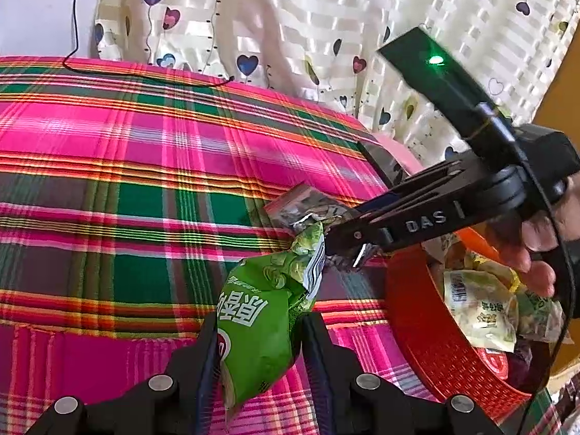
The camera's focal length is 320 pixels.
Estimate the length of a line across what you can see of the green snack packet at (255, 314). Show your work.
Real span ~ 2.8 cm
Opposite edges: (218, 302), (294, 328)
Span in pixels = sqrt((294 - 218)**2 + (328 - 302)**2) = 80 px
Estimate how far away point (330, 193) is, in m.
0.35
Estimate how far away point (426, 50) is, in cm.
12.2
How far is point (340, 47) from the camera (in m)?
0.61
